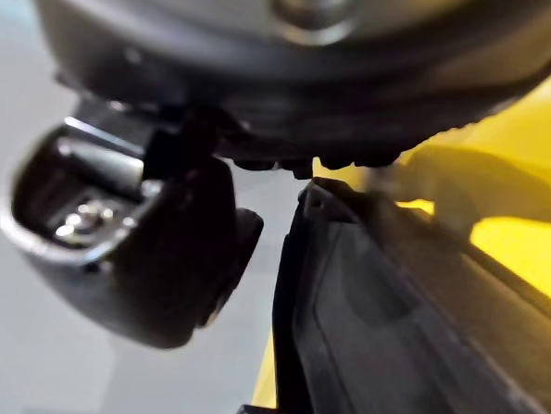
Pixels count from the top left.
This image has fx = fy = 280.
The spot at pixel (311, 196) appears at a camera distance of 11.6 cm.
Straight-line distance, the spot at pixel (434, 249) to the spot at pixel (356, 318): 3.5 cm.
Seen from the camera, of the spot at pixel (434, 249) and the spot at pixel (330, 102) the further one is the spot at pixel (434, 249).
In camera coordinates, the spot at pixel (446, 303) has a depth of 6.2 cm.
